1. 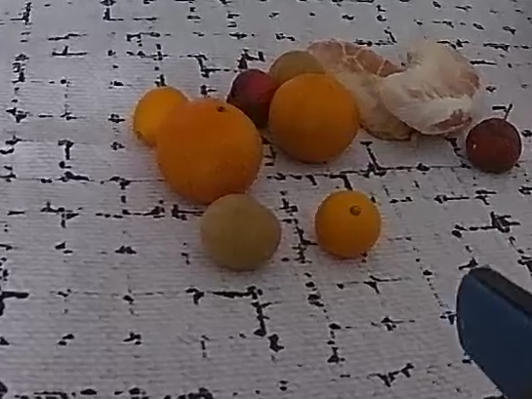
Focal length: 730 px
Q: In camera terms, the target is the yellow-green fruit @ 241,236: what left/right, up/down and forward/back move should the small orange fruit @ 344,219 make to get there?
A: 38 mm left, 4 mm down, 11 mm back
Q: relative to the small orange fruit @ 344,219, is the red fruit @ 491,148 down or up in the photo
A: up
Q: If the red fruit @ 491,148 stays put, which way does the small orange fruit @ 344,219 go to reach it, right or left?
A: right
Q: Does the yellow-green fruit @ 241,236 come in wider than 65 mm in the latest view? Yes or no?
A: no
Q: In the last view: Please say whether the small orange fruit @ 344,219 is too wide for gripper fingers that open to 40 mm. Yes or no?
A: no
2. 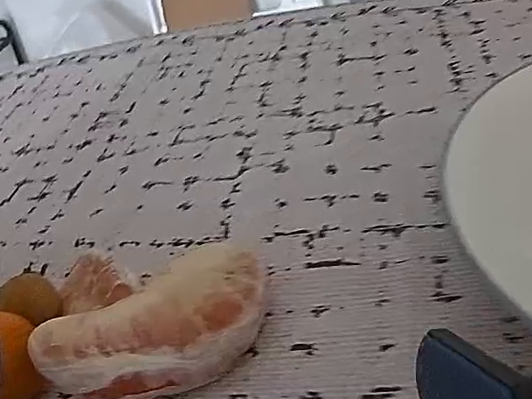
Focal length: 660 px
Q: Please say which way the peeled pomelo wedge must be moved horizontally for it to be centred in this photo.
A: right
